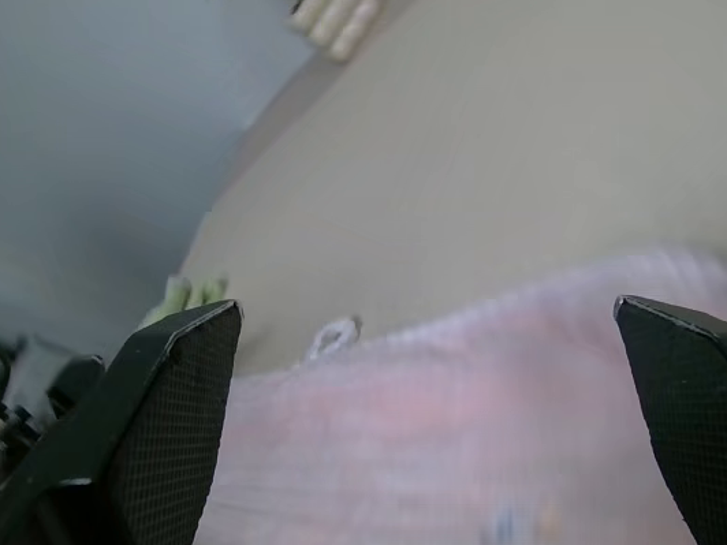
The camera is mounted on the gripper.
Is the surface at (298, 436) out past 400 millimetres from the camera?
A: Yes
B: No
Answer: B
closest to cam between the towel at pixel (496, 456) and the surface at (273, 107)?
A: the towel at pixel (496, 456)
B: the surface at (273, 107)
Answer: A
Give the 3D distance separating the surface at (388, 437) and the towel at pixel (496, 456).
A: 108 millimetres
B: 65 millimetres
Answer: B
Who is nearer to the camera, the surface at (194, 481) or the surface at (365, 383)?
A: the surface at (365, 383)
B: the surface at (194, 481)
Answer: B
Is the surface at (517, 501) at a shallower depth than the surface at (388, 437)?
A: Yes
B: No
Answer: A
